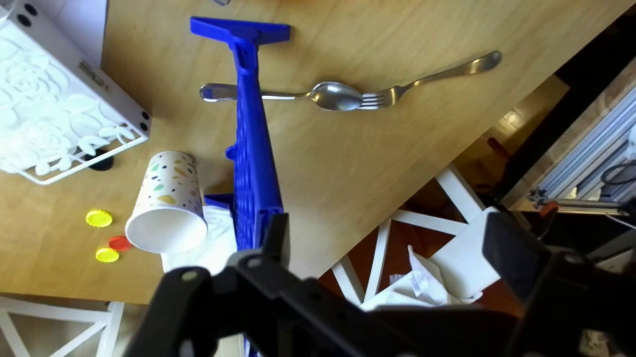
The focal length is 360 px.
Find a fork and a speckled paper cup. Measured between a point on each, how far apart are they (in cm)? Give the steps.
Fork: pixel (378, 99), depth: about 45.9 cm
Speckled paper cup: pixel (166, 227), depth: about 46.9 cm
Offset across the image: about 31.6 cm
Depth offset = 46.9 - 45.9 = 1.0 cm
Total distance = sqrt(offset across the image^2 + depth offset^2) = sqrt(31.6^2 + 1.0^2) = 31.6 cm
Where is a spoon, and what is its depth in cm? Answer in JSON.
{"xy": [334, 95], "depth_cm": 44.4}
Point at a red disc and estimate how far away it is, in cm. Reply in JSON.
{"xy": [118, 242], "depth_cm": 57.5}
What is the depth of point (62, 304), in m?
1.12
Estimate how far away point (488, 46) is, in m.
0.46
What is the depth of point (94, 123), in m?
0.38
